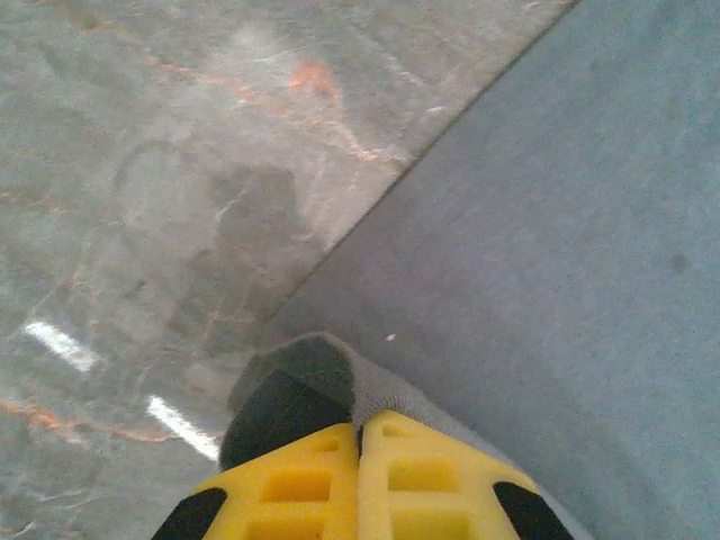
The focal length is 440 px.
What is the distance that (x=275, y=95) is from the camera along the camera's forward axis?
5.92 inches

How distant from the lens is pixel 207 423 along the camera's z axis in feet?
0.537

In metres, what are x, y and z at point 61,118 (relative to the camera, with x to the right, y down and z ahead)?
(-0.093, -0.048, 0.138)

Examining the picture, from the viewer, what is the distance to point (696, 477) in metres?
0.222

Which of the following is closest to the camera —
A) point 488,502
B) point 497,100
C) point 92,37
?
point 488,502

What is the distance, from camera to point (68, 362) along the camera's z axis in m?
0.150

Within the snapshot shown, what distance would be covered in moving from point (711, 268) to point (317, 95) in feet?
0.638

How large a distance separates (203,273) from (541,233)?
13.4cm

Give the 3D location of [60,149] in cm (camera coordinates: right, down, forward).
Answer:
(-9.4, -3.9, 14.0)

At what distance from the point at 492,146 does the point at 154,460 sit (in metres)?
0.173

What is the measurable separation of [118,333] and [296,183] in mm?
81

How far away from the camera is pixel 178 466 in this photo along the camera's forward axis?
0.164 m

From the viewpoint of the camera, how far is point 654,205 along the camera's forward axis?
0.626ft

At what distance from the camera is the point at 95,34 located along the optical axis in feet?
0.448

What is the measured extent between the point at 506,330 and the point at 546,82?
100 mm

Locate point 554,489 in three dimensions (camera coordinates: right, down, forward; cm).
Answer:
(9.3, 10.2, 20.4)

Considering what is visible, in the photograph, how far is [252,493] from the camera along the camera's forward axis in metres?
0.065

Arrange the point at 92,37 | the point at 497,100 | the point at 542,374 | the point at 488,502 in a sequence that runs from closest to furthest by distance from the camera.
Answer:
1. the point at 488,502
2. the point at 92,37
3. the point at 497,100
4. the point at 542,374

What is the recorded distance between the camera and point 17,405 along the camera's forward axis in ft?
0.489

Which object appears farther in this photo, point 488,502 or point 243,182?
point 243,182

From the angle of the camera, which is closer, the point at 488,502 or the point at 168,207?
the point at 488,502
